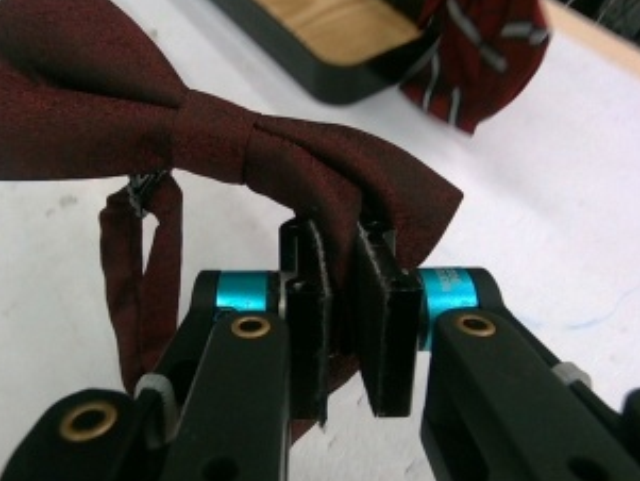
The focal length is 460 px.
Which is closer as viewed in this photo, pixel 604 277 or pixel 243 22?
pixel 604 277

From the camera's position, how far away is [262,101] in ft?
0.890

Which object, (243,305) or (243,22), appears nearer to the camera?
(243,305)

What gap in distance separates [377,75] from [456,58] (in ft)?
0.141

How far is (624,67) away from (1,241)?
0.417 m

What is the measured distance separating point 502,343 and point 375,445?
0.397 ft

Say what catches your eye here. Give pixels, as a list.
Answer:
- neck strap (143, 269)

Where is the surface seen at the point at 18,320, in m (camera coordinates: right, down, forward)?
(-0.126, 0.033, 0.183)

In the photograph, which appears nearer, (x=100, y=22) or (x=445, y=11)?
(x=100, y=22)

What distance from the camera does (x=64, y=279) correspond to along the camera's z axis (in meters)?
0.195

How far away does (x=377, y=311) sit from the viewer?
0.081 m

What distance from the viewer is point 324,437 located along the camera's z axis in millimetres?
171

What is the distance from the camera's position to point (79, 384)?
17.2cm

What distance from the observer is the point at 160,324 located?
0.426 feet

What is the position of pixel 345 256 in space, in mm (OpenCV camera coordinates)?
(5, 3, 92)

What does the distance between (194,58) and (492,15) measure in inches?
6.94

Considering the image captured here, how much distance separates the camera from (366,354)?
8.8cm

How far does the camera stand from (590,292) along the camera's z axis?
21.8cm
